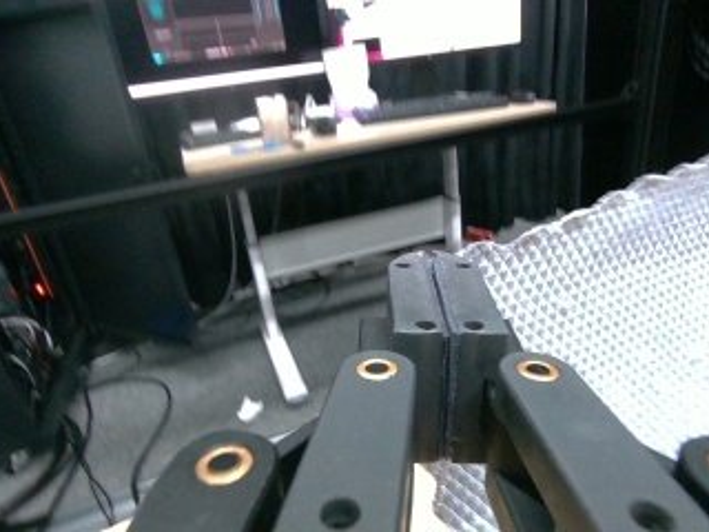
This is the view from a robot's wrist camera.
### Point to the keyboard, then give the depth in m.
<433, 107>, 1.35 m

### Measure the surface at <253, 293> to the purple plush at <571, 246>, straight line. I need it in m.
purple plush not visible

